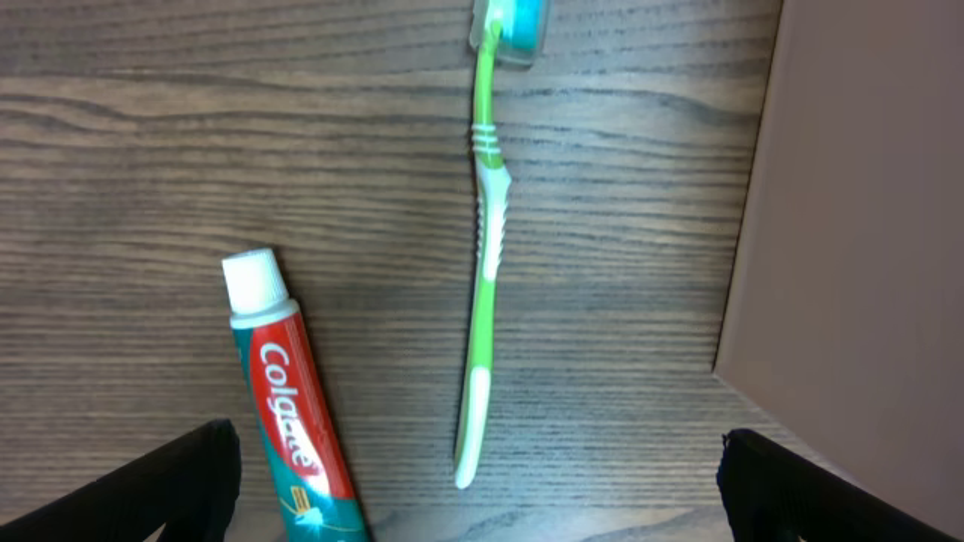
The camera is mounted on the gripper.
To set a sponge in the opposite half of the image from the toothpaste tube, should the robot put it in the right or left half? right
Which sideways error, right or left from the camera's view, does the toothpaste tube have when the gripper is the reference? left
